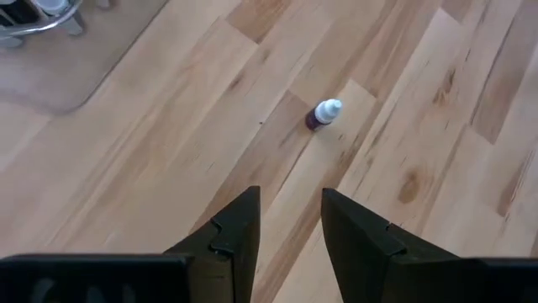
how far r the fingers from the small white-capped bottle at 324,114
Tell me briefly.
Right now, the small white-capped bottle at 324,114 is 121 millimetres from the gripper tips.
